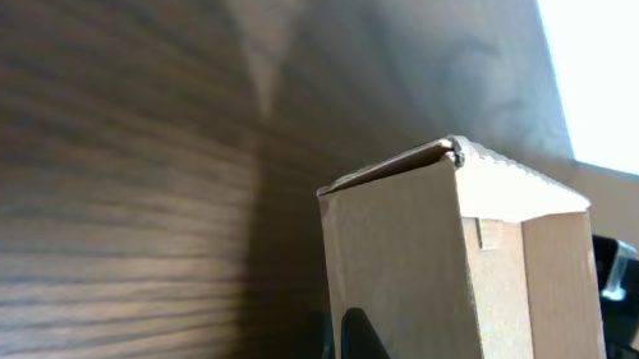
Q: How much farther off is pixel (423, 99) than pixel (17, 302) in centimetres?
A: 12.7
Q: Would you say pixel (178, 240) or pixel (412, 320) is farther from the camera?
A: pixel (178, 240)
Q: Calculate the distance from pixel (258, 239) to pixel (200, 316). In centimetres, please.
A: 3.2
